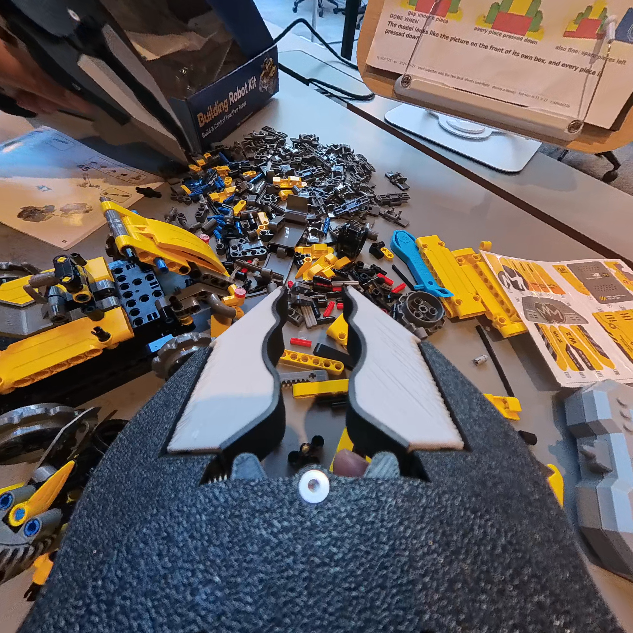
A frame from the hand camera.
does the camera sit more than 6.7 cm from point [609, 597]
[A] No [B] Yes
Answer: B
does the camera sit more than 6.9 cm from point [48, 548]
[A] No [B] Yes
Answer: B
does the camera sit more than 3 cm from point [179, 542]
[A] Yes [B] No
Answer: A
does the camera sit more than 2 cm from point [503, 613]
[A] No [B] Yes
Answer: B
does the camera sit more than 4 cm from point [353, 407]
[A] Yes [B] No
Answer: A
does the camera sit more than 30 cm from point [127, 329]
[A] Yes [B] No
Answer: B
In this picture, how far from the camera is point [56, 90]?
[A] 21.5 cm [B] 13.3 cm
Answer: A
